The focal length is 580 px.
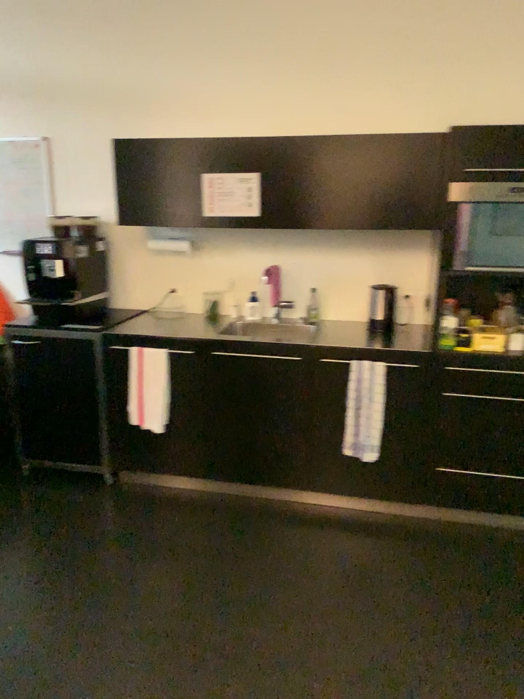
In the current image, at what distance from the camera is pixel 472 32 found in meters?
2.89

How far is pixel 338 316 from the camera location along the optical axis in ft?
11.1

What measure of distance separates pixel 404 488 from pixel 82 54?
297cm

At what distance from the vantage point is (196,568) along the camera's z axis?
8.33 ft

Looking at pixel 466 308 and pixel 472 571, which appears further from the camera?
pixel 466 308

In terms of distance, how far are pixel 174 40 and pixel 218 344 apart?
5.58 ft

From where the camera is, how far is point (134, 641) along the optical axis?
2.11 meters

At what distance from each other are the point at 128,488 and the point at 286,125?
2176 millimetres

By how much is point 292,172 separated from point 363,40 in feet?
2.64

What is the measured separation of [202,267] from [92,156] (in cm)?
92

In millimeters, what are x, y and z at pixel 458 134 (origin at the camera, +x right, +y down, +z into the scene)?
(861, -906, 2520)

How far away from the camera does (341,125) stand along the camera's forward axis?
3.11 meters

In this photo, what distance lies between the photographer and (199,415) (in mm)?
3025

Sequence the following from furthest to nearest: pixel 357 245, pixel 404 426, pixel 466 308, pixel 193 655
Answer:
1. pixel 357 245
2. pixel 466 308
3. pixel 404 426
4. pixel 193 655

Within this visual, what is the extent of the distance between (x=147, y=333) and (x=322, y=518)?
1350 mm

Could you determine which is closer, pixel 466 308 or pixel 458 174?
pixel 458 174

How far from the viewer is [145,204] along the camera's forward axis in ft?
10.1

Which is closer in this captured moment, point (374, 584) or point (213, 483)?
point (374, 584)

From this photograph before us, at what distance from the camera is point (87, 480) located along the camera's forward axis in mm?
3273

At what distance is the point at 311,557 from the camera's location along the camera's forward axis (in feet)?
8.65

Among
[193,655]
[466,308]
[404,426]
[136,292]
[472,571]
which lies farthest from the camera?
[136,292]

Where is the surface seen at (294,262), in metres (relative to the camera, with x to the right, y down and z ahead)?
(0.20, -0.46, 3.35)

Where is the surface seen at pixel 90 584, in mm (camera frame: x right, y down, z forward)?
(-716, 1016, 2424)
